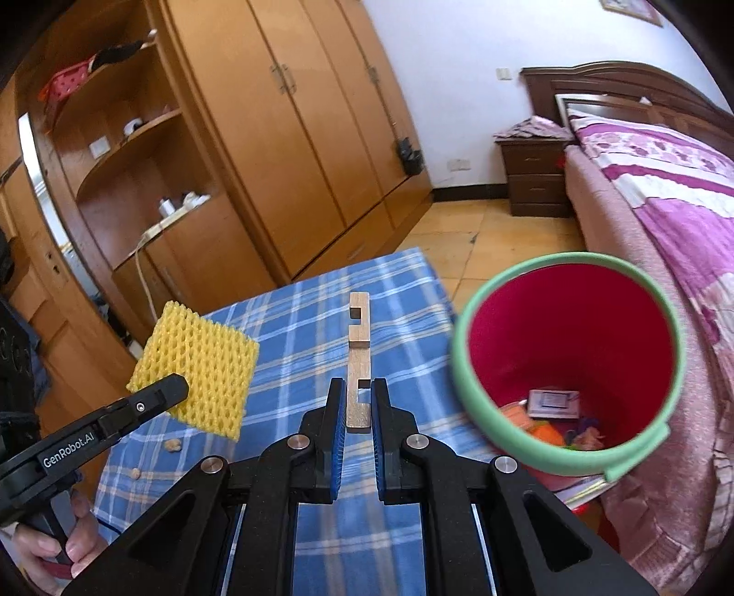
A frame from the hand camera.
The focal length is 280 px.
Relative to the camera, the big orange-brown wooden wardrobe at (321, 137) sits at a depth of 106.8 centimetres.
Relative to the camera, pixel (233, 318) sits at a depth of 50.1 centimetres.
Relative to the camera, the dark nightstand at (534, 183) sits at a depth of 136.3 centimetres.
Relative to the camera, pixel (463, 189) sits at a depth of 196.2 centimetres.
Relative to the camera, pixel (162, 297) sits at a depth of 83.4 centimetres.
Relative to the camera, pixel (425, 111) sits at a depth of 167.3 centimetres.
